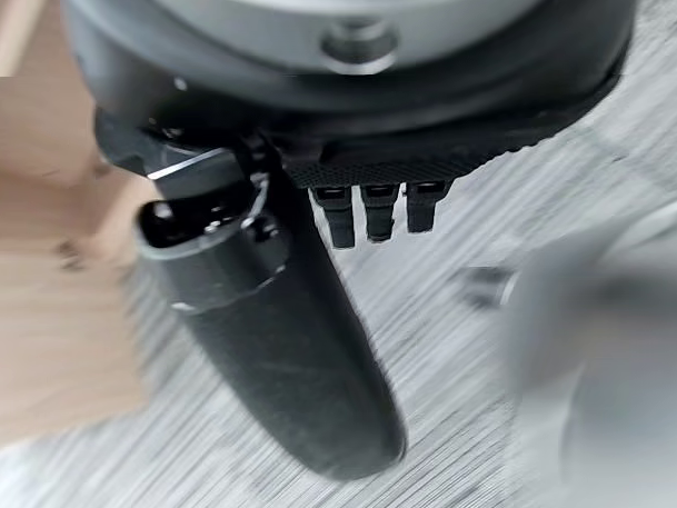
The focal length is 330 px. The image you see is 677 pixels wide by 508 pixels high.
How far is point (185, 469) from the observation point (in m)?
0.778

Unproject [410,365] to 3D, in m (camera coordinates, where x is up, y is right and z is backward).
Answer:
(-0.188, 0.122, -0.557)

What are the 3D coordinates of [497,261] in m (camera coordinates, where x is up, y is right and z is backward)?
(-0.012, 0.247, -0.516)

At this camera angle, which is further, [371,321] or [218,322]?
[371,321]

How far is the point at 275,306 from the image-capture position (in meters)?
0.061

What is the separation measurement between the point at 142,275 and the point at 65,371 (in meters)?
0.284

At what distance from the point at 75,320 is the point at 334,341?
908 millimetres

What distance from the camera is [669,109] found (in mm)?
447

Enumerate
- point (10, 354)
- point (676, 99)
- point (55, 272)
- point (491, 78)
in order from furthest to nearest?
1. point (55, 272)
2. point (10, 354)
3. point (676, 99)
4. point (491, 78)

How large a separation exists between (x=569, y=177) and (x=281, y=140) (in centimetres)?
56.1

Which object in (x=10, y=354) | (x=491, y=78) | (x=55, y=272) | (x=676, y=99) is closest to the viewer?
(x=491, y=78)

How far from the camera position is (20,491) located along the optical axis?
1107 mm

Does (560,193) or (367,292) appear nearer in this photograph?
(560,193)

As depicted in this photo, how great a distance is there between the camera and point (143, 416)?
855 mm

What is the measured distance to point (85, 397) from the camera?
696mm

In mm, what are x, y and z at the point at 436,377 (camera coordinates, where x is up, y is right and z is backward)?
(-202, 160, -539)

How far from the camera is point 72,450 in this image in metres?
0.980

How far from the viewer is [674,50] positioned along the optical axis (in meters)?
0.450

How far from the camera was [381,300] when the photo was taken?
1.931 feet

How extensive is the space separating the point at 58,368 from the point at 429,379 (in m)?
0.735

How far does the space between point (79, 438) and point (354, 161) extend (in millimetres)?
1303

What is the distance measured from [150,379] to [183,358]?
0.094 m
